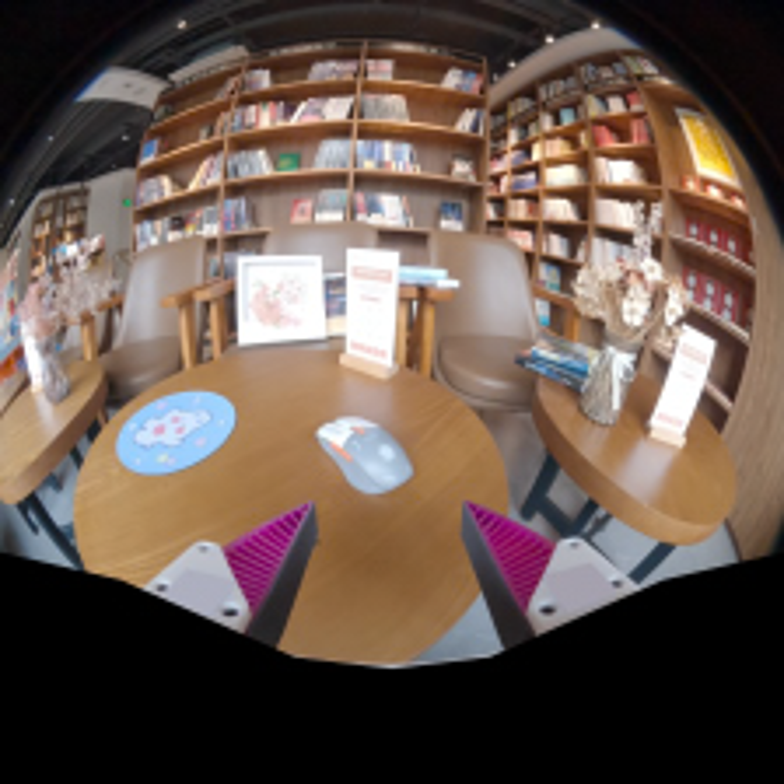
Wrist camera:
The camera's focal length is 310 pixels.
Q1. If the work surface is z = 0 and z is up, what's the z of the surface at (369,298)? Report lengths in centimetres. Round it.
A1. Its height is 13 centimetres.

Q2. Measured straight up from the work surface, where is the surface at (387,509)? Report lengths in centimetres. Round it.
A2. It's 0 centimetres up.

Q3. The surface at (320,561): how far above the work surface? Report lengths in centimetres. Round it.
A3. Its height is 0 centimetres.

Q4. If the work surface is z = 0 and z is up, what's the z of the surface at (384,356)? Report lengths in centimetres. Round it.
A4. It's 3 centimetres up.

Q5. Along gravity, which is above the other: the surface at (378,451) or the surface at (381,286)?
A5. It's the surface at (381,286).

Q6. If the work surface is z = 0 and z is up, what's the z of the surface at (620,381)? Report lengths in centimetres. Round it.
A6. Its height is 9 centimetres.

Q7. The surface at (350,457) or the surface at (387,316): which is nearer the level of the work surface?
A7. It's the surface at (350,457).

